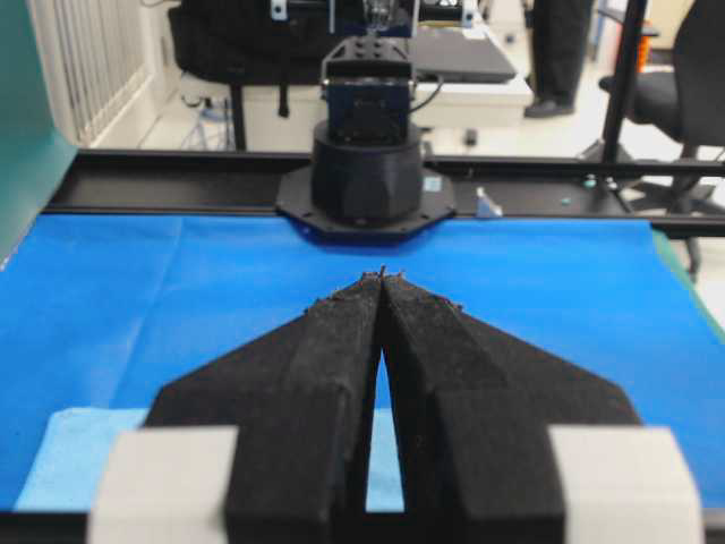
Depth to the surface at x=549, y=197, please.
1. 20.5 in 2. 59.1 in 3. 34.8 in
3
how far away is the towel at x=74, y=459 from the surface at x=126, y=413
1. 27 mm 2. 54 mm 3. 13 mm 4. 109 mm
2
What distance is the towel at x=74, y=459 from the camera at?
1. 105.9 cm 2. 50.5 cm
2
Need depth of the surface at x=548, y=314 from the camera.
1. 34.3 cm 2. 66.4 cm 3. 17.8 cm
2
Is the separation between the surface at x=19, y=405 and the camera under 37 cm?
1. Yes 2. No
2
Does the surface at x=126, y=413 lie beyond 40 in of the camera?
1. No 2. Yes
1
